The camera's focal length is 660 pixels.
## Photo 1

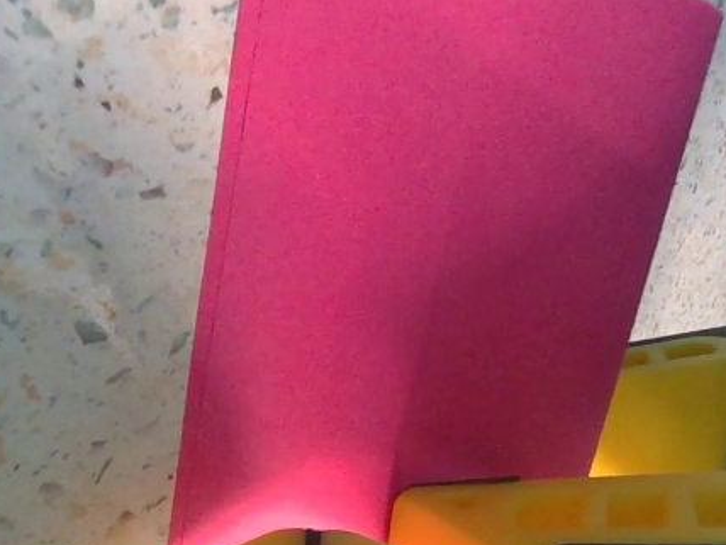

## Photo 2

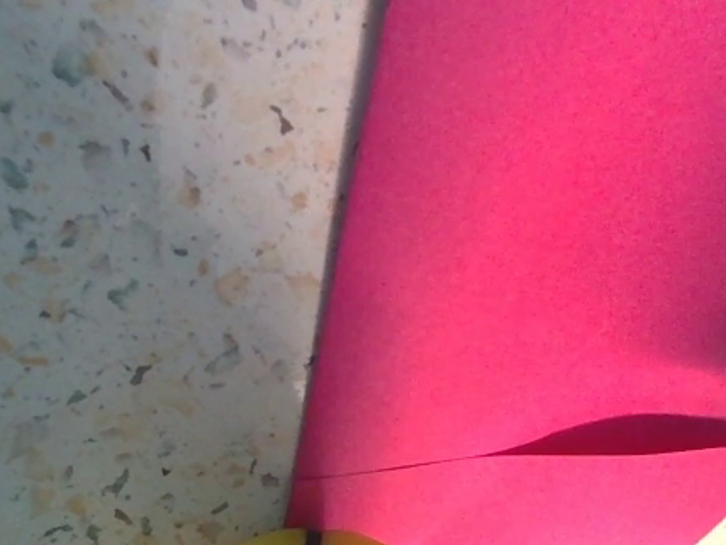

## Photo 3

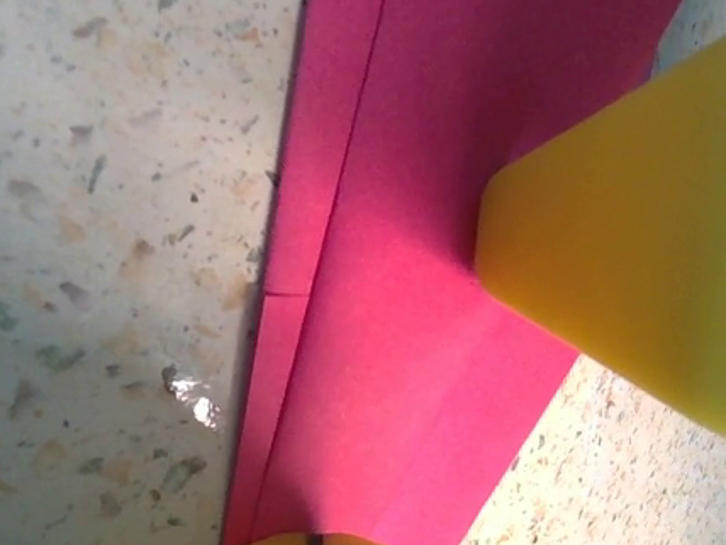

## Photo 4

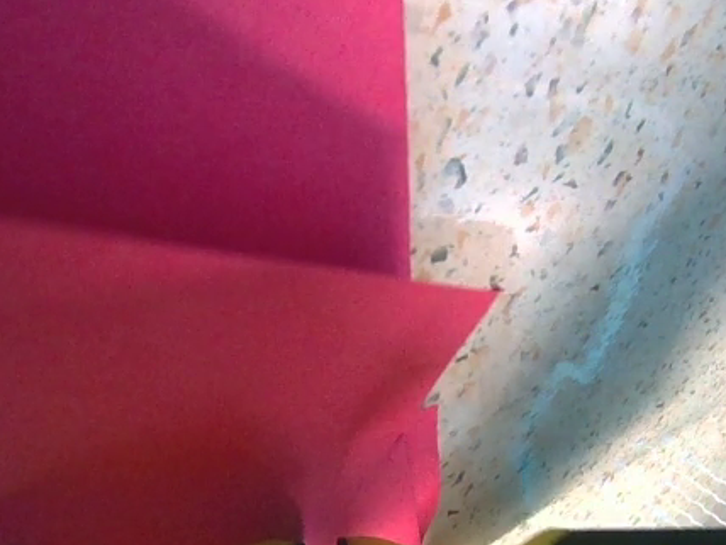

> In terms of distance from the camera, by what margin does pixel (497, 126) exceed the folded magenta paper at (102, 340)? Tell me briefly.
Around 2.5 centimetres, I think.
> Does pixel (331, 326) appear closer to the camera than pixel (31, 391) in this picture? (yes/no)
no
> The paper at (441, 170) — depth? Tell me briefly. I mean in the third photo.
Around 9.3 centimetres.
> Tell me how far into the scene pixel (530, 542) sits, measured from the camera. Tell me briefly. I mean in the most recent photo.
Around 11.9 centimetres.
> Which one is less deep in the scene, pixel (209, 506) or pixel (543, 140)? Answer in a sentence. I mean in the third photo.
That would be pixel (209, 506).
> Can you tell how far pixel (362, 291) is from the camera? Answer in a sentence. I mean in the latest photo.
The camera is 7.1 centimetres from pixel (362, 291).
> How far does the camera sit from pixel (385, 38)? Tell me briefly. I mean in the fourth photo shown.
Looks like 6.0 centimetres.
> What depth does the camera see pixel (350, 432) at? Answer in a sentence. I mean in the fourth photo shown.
I'd estimate 8.2 centimetres.
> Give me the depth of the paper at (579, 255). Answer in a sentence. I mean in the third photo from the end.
The depth is 9.7 centimetres.
